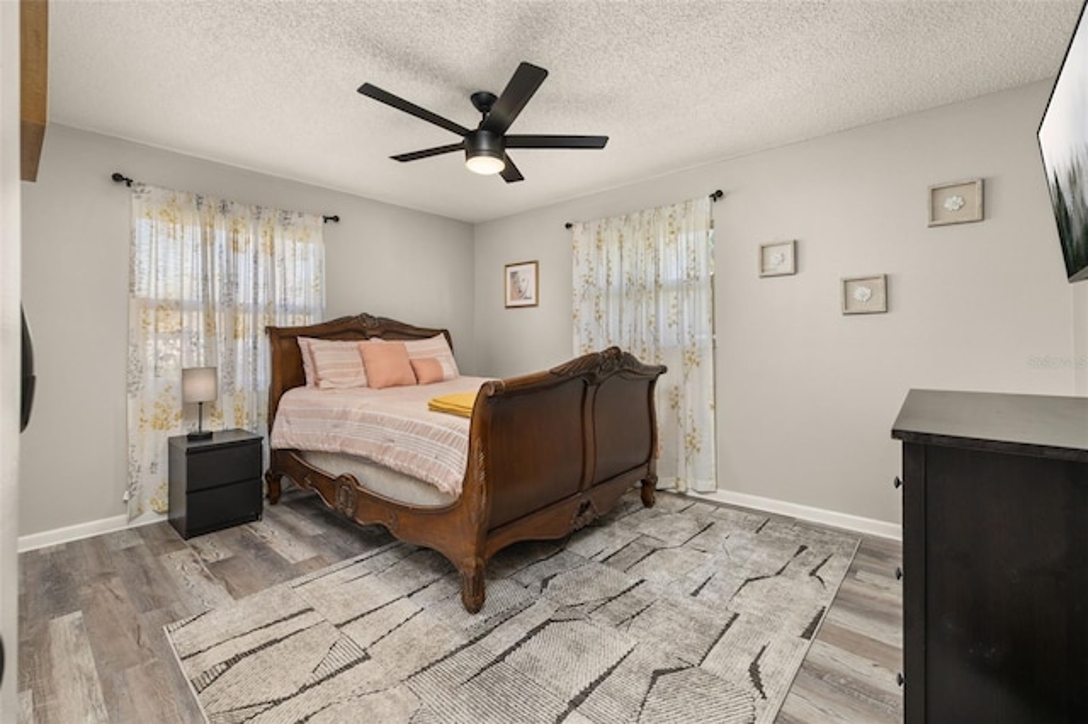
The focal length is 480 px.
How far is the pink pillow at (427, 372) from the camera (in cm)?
421.1
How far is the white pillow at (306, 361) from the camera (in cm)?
377.3
